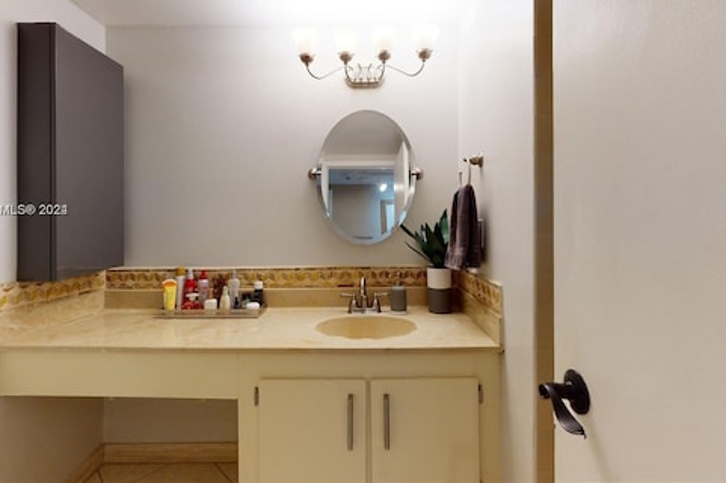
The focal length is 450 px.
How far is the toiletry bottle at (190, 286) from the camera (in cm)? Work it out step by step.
Edge pixels: (191, 268), (189, 300)
True size ≈ 14.9 cm
Apparent size = √((191 − 189)² + (300 − 268)²) = 32 px
Depth = focal length × true size ÷ apparent size = 450 × 14.9 ÷ 32 = 209.5 cm
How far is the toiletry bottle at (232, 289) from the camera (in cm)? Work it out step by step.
Edge pixels: (233, 270), (233, 309)
True size ≈ 17.7 cm
Apparent size = 309 − 270 = 39 px
Depth = focal length × true size ÷ apparent size = 450 × 17.7 ÷ 39 = 204.2 cm
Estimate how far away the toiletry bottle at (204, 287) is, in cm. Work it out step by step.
Edge pixels: (202, 269), (204, 304)
True size ≈ 16.0 cm
Apparent size = √((204 − 202)² + (304 − 269)²) = 35 px
Depth = focal length × true size ÷ apparent size = 450 × 16.0 ÷ 35 = 205.7 cm
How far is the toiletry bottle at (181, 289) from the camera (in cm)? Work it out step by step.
Edge pixels: (182, 267), (178, 310)
True size ≈ 20.0 cm
Apparent size = √((182 − 178)² + (310 − 267)²) = 43 px
Depth = focal length × true size ÷ apparent size = 450 × 20.0 ÷ 43 = 209.3 cm
